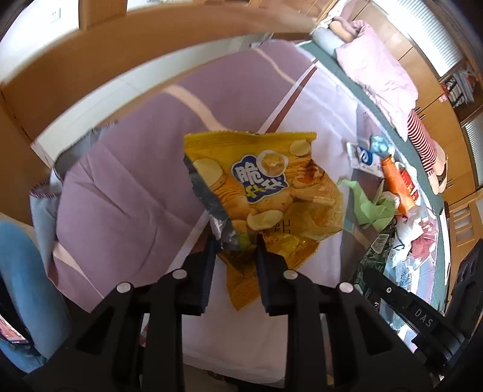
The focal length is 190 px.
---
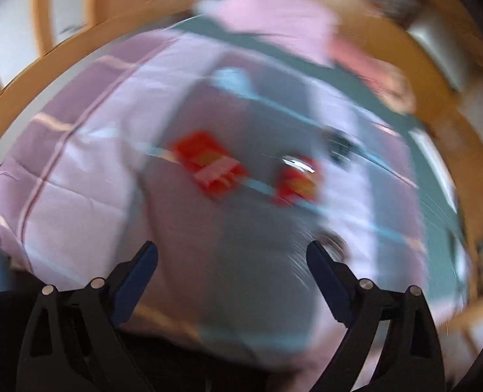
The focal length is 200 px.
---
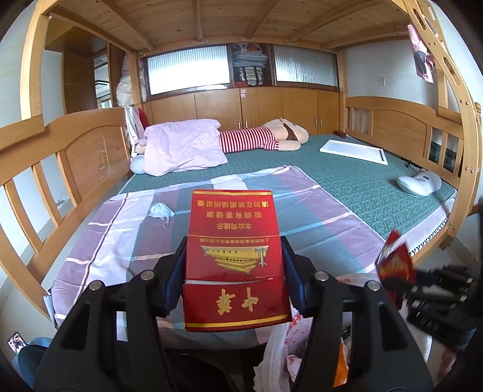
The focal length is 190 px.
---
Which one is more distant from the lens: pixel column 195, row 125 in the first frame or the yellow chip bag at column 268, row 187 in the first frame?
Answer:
Pixel column 195, row 125 in the first frame
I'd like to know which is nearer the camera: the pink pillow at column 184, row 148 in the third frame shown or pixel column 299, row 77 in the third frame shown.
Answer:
The pink pillow at column 184, row 148 in the third frame shown
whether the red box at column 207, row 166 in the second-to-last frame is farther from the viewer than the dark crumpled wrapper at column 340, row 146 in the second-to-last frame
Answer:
No
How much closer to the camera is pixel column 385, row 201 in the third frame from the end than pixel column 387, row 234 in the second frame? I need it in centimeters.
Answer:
12 cm
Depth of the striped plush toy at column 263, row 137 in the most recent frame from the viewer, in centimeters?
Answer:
123 cm
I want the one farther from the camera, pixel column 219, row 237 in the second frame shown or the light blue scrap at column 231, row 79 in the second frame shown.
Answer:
The light blue scrap at column 231, row 79 in the second frame shown
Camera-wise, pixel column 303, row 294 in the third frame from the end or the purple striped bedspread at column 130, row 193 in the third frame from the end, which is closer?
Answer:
Pixel column 303, row 294 in the third frame from the end
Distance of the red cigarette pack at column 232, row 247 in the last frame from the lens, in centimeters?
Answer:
10 cm
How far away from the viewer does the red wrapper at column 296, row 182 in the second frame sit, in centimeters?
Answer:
26 cm
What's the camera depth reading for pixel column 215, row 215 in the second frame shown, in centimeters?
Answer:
24 cm
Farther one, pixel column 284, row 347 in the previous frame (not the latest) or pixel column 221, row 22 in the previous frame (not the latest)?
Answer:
Pixel column 221, row 22 in the previous frame (not the latest)
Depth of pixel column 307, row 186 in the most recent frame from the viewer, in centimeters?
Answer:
71 cm
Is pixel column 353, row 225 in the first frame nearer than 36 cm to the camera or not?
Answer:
Yes
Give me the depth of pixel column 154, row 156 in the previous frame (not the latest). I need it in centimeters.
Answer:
24 cm
